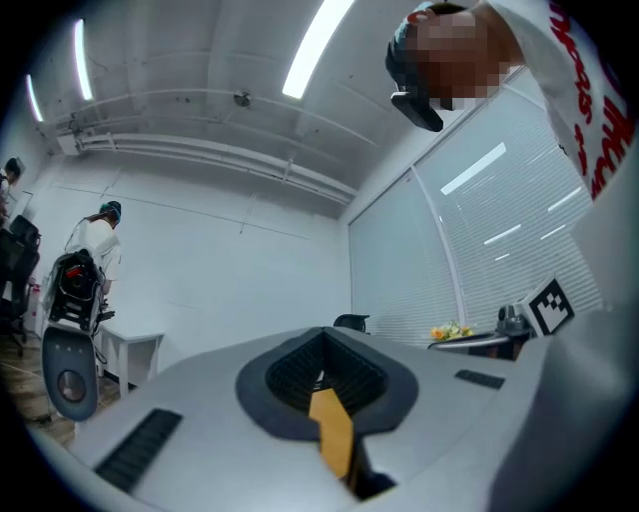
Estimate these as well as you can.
**Question:** The surface at (x=211, y=172) is how far from the camera? Answer in feet. Digits only.
**Answer:** 5.8

**Question:** Let me know whether the surface at (x=323, y=263) is farther from the camera than 5 feet. (yes/no)
**Answer:** yes

**Question:** How much distance separates the camera from the surface at (x=263, y=200)? Answer in feet. Digits only.
**Answer:** 6.5

**Question:** Is the surface at (x=325, y=227) more in the foreground than the surface at (x=363, y=258)? (yes/no)
**Answer:** no

**Question:** camera to the surface at (x=204, y=248) distance pls
Answer in feet. Digits only.
**Answer:** 4.7

**Question:** Let me know the depth of the surface at (x=220, y=293). Answer in feet. Digits only.
**Answer:** 4.4

